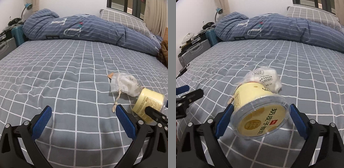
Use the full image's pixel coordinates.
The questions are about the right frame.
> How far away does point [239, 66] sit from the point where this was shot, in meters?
Its depth is about 0.303 meters.
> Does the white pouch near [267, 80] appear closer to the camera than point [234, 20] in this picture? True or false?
true
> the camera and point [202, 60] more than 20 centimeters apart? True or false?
true
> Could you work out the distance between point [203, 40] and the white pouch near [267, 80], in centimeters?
Close to 107.8 centimeters.
